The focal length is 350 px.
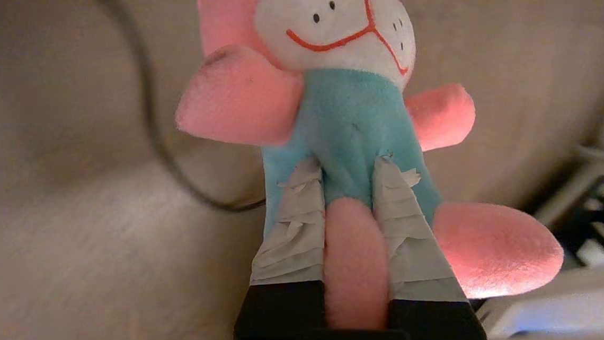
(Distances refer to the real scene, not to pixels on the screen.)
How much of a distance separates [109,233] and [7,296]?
123 millimetres

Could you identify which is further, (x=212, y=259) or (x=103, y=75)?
(x=212, y=259)

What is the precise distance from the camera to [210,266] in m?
0.579

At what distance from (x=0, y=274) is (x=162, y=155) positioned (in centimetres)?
22.1

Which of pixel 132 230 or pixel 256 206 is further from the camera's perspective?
pixel 256 206

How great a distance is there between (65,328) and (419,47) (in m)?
0.791

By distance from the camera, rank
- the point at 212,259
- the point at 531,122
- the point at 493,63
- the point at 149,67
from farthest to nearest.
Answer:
the point at 531,122 > the point at 493,63 > the point at 212,259 > the point at 149,67

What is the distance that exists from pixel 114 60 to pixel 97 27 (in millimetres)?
35

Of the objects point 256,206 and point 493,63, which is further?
point 493,63

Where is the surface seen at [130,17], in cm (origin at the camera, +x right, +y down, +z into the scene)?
(-19.1, -16.9, 39.2)

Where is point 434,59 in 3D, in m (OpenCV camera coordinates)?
(0.305, -0.254, 0.799)

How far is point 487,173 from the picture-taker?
1112mm

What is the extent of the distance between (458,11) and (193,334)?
0.879 metres

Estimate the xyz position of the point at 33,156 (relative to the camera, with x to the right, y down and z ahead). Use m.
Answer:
(-0.290, -0.014, 0.376)

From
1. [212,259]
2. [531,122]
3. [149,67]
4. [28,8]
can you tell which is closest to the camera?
[28,8]

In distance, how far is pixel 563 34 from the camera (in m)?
1.222

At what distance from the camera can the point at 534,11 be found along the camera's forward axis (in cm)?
105.6

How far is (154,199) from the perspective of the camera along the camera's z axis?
478mm

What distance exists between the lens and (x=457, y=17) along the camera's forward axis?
803mm

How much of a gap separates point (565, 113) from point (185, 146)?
1.489 meters

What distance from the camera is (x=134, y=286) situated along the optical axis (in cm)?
50.3

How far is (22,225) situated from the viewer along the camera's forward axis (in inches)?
15.39

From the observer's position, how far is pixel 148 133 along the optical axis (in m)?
0.445
